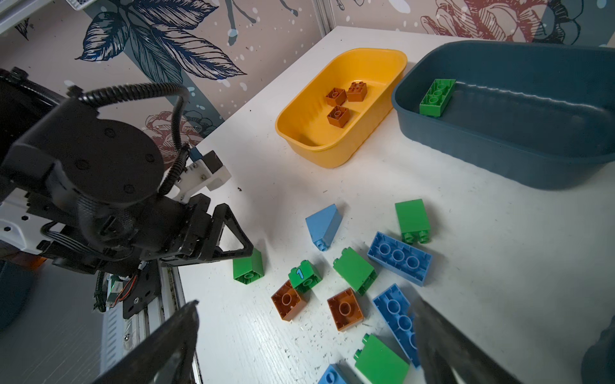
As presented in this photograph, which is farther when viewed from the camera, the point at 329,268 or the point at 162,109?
the point at 162,109

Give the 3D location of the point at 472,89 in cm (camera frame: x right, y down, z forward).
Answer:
(27.2, -15.1, 35.3)

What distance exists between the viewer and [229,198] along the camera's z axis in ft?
1.47

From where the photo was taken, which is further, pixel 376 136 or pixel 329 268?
pixel 376 136

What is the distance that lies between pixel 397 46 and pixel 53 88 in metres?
0.78

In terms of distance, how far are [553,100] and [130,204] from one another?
494 millimetres

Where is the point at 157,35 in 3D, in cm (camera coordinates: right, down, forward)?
(-36.5, -34.9, 52.5)

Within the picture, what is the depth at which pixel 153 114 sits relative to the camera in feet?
1.96

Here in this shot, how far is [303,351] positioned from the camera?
254 millimetres

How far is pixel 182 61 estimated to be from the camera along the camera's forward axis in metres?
0.58

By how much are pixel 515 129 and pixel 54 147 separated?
18.42 inches

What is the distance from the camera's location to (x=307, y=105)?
1.490 feet

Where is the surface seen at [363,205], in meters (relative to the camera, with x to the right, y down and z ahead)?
(0.085, 0.025, 0.324)

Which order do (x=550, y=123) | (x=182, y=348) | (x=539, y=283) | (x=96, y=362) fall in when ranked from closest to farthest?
(x=182, y=348)
(x=539, y=283)
(x=550, y=123)
(x=96, y=362)

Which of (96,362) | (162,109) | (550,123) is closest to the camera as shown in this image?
(550,123)

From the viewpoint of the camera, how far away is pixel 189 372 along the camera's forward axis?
85 millimetres

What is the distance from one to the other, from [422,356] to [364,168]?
29.4cm

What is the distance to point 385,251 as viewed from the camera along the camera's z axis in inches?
10.52

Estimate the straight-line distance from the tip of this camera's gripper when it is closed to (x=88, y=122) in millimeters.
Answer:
173

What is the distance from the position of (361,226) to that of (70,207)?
292mm

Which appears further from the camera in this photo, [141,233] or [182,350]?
[141,233]

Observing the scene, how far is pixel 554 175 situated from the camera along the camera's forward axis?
0.718ft

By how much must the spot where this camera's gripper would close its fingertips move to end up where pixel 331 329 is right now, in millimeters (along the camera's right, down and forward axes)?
(30, 106, 160)

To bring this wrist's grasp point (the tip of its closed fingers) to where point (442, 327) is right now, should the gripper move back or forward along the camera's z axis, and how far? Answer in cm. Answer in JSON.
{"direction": "back", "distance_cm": 2.0}

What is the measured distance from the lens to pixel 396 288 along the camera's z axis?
0.23m

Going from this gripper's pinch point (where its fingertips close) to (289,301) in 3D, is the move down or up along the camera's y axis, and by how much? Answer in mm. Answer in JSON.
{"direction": "down", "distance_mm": 87}

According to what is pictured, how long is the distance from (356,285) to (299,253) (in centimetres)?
10.8
